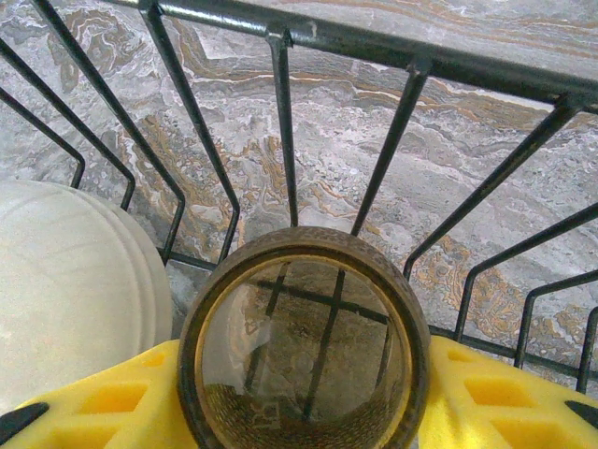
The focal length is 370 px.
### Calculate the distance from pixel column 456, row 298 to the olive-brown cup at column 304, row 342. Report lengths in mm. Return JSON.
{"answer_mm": 74}

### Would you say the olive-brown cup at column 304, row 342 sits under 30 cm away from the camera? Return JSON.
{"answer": true}

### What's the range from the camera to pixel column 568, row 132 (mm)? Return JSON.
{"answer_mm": 176}

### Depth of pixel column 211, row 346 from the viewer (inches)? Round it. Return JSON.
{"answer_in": 3}

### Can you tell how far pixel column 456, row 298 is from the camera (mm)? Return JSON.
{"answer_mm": 170}

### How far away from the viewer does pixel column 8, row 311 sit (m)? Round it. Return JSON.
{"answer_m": 0.10}

